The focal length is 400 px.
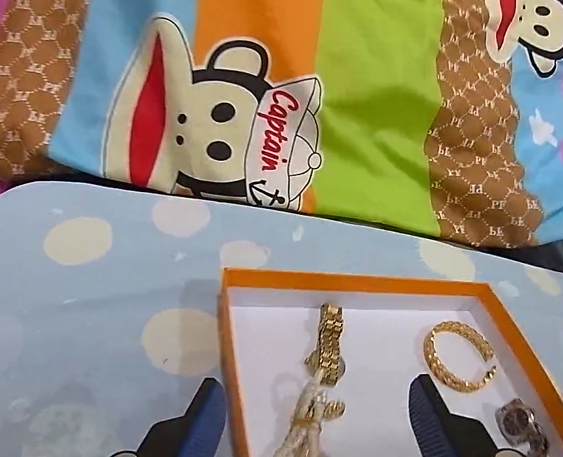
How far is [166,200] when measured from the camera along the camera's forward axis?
0.323 meters

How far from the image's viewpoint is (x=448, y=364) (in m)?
0.246

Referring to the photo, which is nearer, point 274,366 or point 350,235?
point 274,366

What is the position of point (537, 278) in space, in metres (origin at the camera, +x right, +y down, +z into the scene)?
(0.283, 0.049, 0.376)

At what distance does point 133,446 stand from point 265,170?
0.287 m

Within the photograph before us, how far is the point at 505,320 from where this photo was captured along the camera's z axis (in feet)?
0.858

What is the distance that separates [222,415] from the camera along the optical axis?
4.27 inches

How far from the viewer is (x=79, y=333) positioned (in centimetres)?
20.4

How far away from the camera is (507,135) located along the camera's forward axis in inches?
18.05

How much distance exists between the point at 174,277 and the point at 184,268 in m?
0.012

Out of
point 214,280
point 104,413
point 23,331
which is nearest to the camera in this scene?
point 104,413

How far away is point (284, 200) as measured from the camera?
1.267ft

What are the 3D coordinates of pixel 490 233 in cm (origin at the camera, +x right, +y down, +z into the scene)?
(25.1, 0.1, 43.8)

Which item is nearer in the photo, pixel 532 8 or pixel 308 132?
pixel 308 132

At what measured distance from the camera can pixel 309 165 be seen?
415 mm

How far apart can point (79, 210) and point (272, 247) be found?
0.158 m

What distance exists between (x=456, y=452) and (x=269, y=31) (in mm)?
389

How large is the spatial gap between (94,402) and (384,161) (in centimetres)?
37.3

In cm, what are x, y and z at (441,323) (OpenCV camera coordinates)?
(11.6, 6.7, 26.9)

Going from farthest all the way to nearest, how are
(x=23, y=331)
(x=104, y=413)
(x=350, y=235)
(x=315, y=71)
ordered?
(x=315, y=71)
(x=350, y=235)
(x=23, y=331)
(x=104, y=413)

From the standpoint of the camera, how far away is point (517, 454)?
6.5 cm

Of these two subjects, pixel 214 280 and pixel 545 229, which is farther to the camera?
pixel 545 229

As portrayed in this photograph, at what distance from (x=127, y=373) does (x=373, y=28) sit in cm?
40.3
